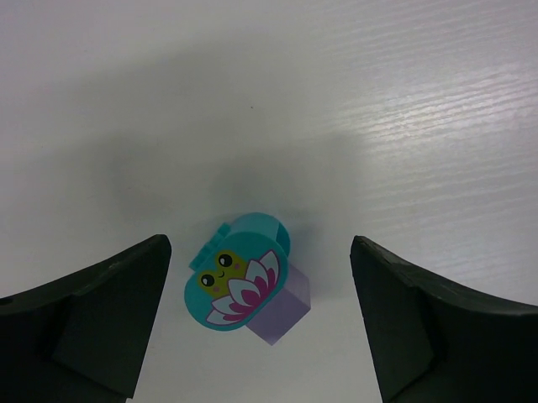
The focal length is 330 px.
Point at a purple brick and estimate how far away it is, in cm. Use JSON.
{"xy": [288, 306], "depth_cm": 16.7}
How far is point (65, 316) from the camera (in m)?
0.076
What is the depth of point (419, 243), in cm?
18.2
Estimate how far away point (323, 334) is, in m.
0.203
